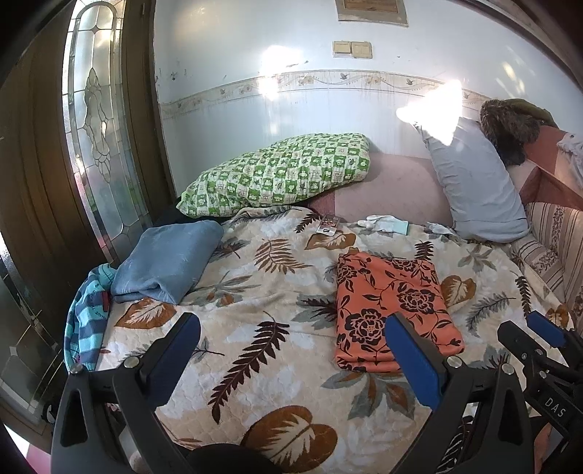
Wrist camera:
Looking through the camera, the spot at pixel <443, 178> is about 62.3 centimeters away.
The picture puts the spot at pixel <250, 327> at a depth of 40.9 centimeters.
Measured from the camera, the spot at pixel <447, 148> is 59.3 centimeters away.
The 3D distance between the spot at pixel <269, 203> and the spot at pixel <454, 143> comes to 74.0 centimeters.
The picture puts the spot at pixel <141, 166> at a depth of 93.8 centimeters.
